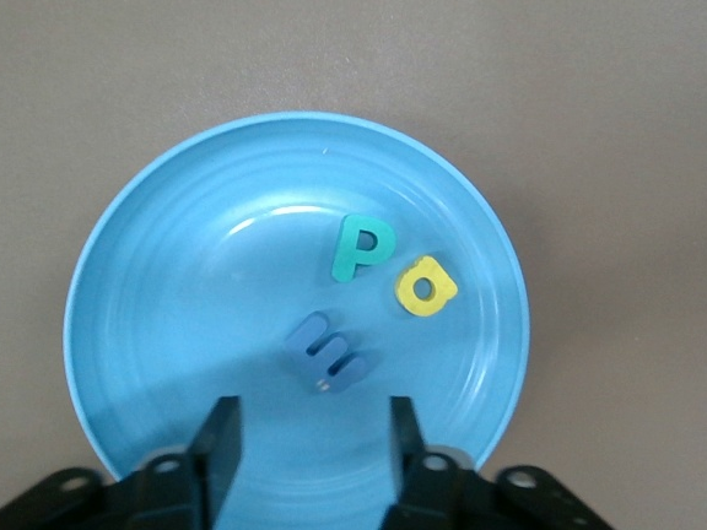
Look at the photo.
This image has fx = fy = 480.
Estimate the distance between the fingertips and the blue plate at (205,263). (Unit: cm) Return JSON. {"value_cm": 8.8}
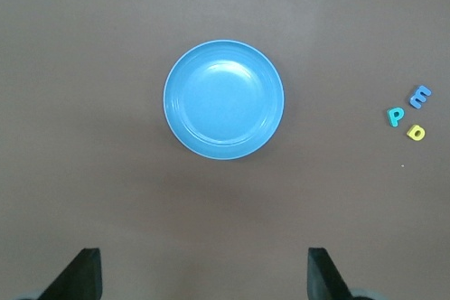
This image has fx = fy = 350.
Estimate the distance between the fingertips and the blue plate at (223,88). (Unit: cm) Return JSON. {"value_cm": 44.1}
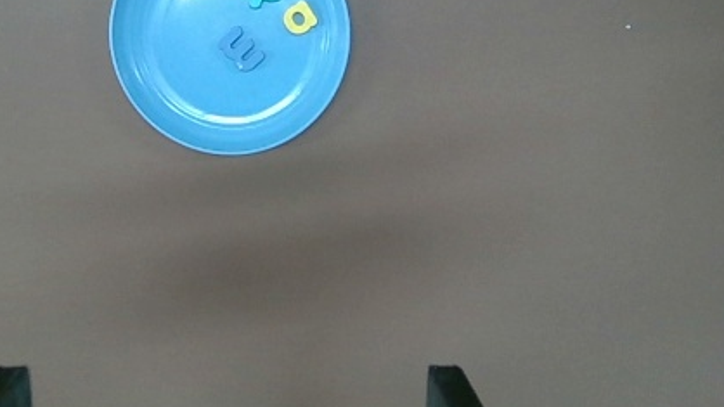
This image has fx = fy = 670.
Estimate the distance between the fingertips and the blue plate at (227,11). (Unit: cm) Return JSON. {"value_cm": 43.2}
